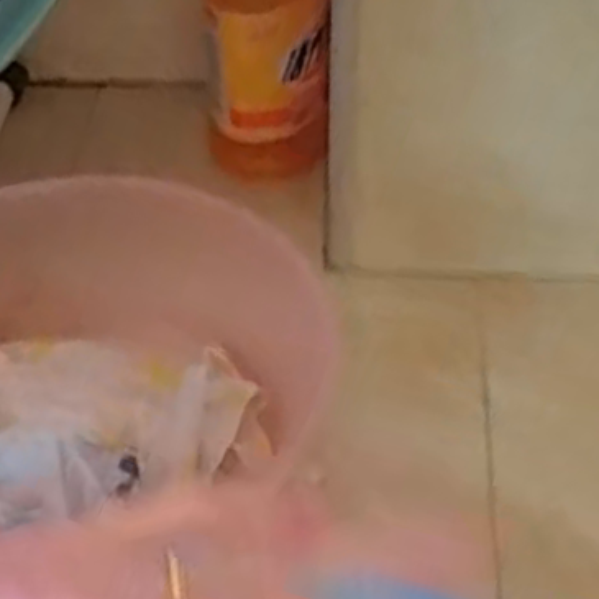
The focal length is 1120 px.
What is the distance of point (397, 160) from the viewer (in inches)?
28.08

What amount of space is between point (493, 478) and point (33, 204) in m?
0.316

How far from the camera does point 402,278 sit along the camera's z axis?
749 millimetres

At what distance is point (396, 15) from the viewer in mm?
640

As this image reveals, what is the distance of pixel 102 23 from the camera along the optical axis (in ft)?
2.951

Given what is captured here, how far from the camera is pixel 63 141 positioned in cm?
99.9

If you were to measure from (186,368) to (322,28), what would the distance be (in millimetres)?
249

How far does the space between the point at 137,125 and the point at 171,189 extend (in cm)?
32.4

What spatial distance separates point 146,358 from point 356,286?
0.161 metres

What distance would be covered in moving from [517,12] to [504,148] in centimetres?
10.1

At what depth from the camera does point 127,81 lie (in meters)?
0.935

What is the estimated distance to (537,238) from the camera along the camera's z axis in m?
0.749

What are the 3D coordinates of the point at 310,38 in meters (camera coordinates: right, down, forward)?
(0.007, -0.174, 0.755)

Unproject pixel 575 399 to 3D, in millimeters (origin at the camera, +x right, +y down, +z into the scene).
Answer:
(161, 59, 668)

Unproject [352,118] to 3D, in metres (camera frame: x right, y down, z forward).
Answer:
(0.032, -0.111, 0.695)

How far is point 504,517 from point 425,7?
0.942 ft

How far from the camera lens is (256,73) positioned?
31.25 inches

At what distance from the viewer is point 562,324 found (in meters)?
0.713
